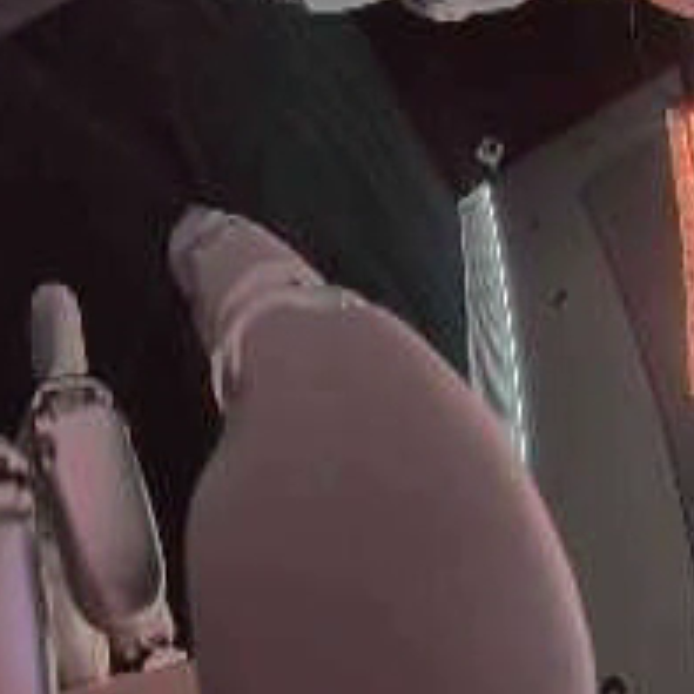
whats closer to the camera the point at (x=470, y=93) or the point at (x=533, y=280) point at (x=533, y=280)
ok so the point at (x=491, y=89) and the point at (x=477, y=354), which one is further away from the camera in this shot point at (x=491, y=89)
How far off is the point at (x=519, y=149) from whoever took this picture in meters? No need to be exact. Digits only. 3.1
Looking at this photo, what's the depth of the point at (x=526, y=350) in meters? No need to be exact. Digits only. 2.3
